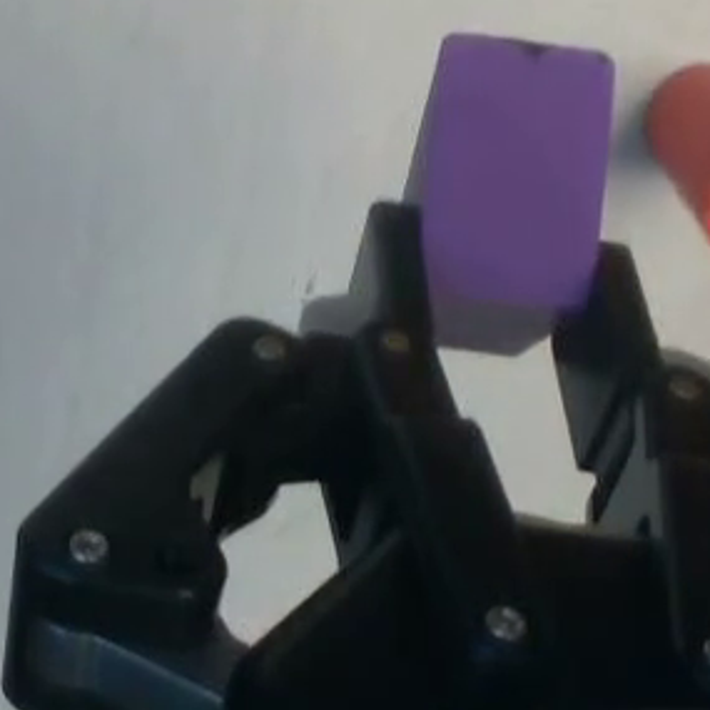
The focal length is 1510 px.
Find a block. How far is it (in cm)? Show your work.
Location: (514, 135)
Edges: (488, 352), (522, 43)
Size in pixels = √((522 − 488)² + (352 − 43)²) = 311 px
Real size ≈ 4.3 cm
Distance = focal length × real size ÷ size in pixels = 1510 × 4.3 ÷ 311 = 20.9 cm
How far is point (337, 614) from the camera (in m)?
0.146
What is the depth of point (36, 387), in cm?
45.2
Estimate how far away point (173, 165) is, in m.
0.414
